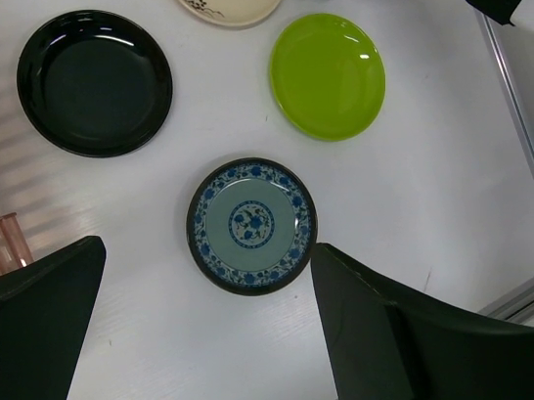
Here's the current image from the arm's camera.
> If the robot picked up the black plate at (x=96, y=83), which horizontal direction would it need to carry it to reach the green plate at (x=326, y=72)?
right
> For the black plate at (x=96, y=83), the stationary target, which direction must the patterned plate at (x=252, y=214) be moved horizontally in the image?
left
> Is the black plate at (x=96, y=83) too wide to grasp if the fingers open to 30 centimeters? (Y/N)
N
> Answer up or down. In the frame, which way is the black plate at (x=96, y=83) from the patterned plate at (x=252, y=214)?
up
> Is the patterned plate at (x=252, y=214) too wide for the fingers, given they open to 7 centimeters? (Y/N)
Y
